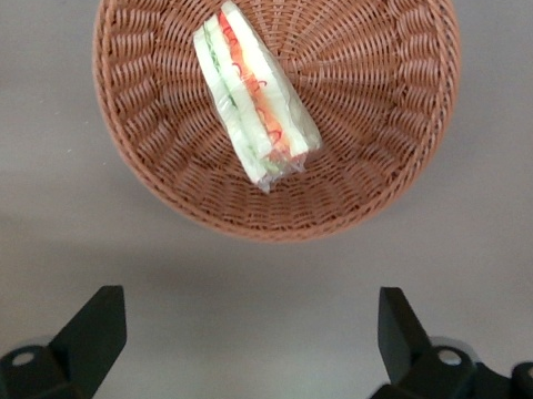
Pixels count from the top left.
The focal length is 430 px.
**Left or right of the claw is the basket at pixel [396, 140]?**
Right

